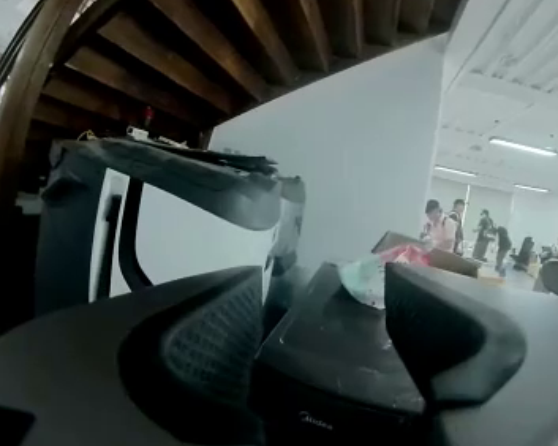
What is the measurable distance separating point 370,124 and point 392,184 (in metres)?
0.507

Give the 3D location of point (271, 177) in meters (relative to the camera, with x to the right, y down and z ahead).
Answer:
(-0.027, -0.141, 0.761)

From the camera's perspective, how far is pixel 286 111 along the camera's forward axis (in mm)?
1815

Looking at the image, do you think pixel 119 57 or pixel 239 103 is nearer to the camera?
pixel 119 57

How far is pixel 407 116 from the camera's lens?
5.057 feet

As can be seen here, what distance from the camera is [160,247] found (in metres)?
0.565

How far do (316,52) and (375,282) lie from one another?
59.67 inches

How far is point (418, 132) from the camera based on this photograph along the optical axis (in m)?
1.545

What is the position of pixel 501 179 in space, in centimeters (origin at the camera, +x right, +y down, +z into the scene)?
(364.7, -46.5, 290.3)

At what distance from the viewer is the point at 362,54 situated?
1479 mm

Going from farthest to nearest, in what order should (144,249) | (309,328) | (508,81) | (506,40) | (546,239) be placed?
(546,239) → (508,81) → (506,40) → (144,249) → (309,328)

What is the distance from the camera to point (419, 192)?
1635 mm

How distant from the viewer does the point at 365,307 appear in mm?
585

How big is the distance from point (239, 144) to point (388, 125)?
126.1 centimetres

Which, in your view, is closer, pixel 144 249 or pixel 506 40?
pixel 144 249

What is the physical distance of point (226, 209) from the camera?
568 mm

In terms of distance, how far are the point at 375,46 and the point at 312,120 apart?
82.5 centimetres

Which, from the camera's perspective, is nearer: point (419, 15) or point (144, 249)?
point (144, 249)

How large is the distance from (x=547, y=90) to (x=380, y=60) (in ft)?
7.675

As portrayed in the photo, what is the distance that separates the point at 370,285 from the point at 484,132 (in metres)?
4.148

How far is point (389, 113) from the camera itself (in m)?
1.572

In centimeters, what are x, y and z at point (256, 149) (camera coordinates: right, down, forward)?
(-19.8, -60.3, 196.2)

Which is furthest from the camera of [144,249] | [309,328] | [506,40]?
[506,40]
